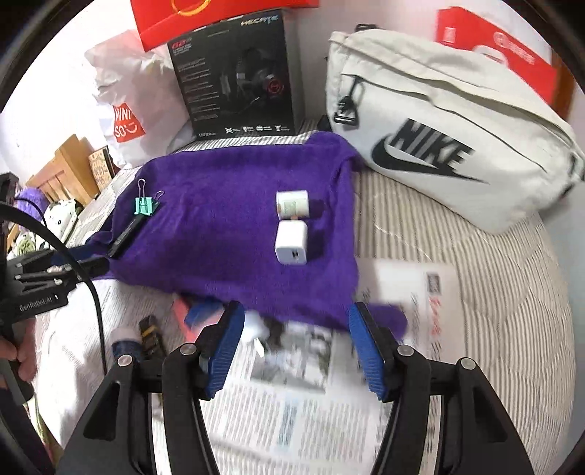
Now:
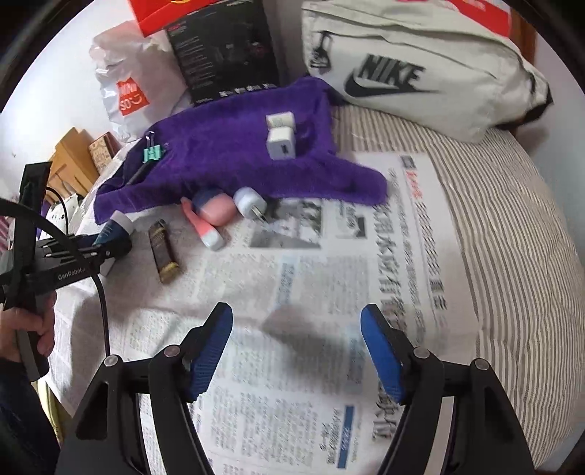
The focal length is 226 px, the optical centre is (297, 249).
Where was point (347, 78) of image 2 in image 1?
[376, 143]
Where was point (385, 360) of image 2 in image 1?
on the gripper
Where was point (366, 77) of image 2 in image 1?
[400, 147]
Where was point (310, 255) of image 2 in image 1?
[314, 398]
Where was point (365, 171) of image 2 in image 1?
[387, 318]
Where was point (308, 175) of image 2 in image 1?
[321, 315]
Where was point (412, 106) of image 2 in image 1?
[446, 191]
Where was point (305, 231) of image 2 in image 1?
[311, 370]
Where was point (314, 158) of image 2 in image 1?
[332, 301]
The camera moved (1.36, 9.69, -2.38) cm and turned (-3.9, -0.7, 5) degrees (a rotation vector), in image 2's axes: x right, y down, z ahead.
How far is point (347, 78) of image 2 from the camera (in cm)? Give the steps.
Same point in image 1: (376, 143)
Lens distortion: too large to triangulate
Depth by eye ~ 25.3 cm
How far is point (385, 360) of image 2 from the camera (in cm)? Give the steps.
Same point in image 1: it moves with the camera, so can't triangulate
Depth by eye ~ 7.7 cm
